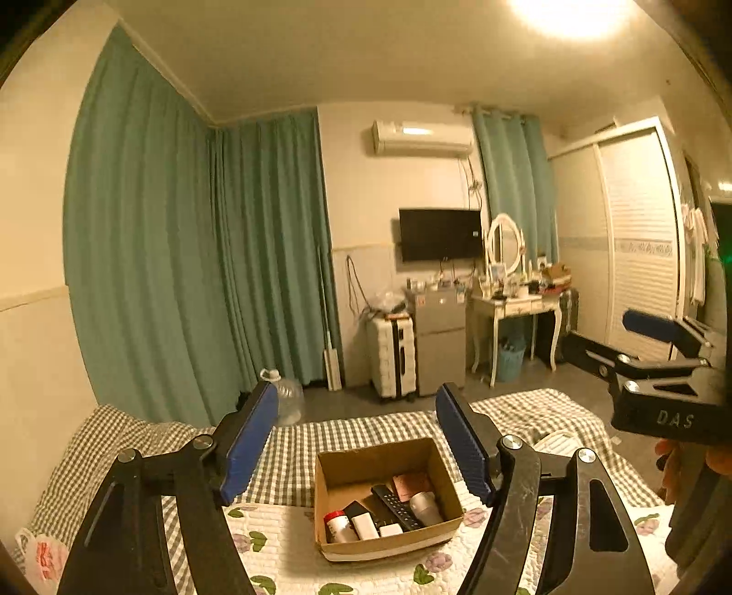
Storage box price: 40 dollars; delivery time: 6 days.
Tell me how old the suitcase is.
Can't tell from the photo.

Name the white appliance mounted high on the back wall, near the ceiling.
It is an air conditioner.

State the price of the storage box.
40 dollars.

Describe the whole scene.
This is a bedroom with long green curtains, a wall-mounted TV, a small fridge, a suitcase and a white dressing table along the far side. In the foreground, an open cardboard box of small items sits on a bed with floral and checked covers. Black gripper jaws with blue pads frame the box, and another gripper is held at the right.

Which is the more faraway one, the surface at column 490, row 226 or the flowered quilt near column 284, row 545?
the surface at column 490, row 226

